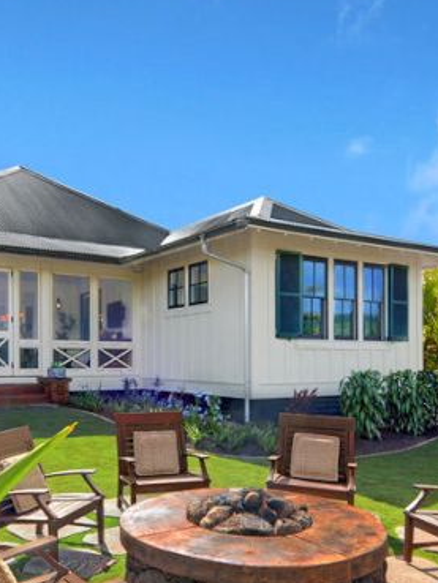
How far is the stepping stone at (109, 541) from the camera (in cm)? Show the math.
Opposite edges: (83, 540), (121, 540)
Actual size ≈ 33.1 cm
Size in pixels = 121 - 83 = 38 px
Focal length ≈ 540 px
Depth = focal length * actual size / size in pixels = 540 * 33.1 / 38 = 470.4 cm
